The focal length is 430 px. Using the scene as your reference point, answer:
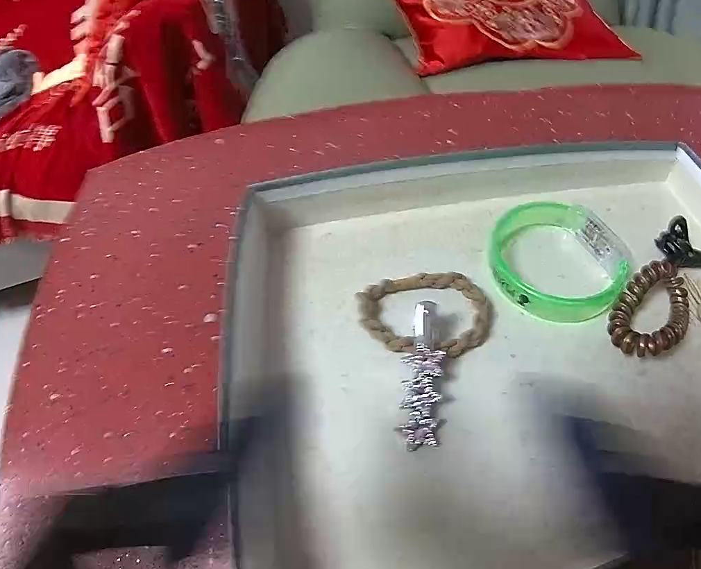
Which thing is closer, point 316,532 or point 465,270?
point 316,532

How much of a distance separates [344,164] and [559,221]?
15.2 cm

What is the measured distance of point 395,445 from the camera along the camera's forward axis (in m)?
0.165

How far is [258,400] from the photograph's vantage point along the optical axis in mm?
177

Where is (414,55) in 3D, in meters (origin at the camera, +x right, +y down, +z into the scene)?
(0.106, -0.422, 0.704)

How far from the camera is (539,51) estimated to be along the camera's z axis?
1.869 feet

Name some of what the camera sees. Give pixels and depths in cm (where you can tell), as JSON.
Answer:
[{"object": "green bangle", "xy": [557, 273]}, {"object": "star hair clip", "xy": [422, 381], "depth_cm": 16.9}, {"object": "braided brown band", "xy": [478, 311]}, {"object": "coiled brown hair tie", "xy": [649, 318]}]

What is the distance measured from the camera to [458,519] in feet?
0.465

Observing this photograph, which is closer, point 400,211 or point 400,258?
point 400,258

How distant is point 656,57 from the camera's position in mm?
572

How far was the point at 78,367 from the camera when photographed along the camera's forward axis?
0.213 m

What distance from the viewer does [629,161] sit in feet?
0.756

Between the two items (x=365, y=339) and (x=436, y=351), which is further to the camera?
(x=365, y=339)

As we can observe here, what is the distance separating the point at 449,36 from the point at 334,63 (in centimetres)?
20.2

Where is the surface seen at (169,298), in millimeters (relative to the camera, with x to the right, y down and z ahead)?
(-107, 8, 236)

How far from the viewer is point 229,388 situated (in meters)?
0.157

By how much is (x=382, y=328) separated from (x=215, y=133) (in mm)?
251

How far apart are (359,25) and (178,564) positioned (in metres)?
0.961
